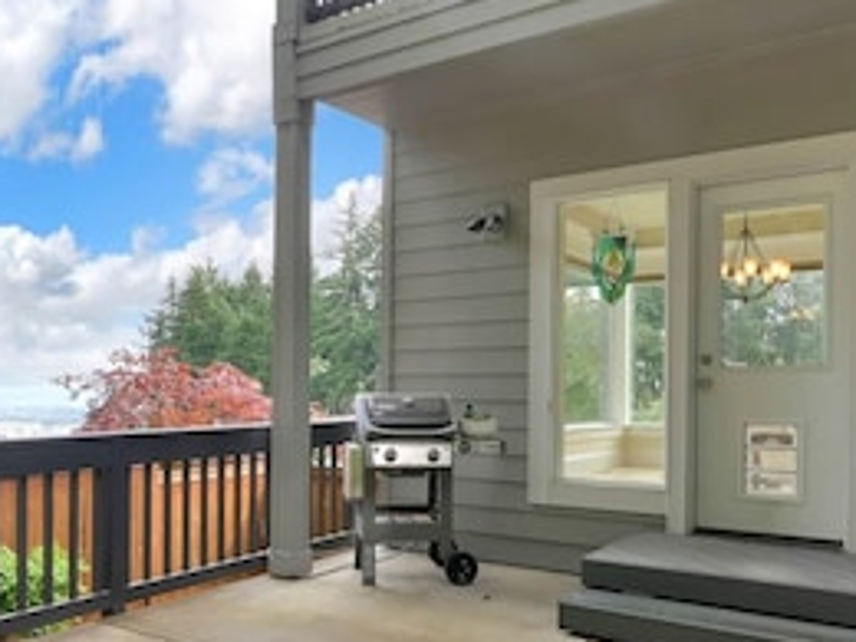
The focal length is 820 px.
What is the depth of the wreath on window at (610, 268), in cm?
449.8
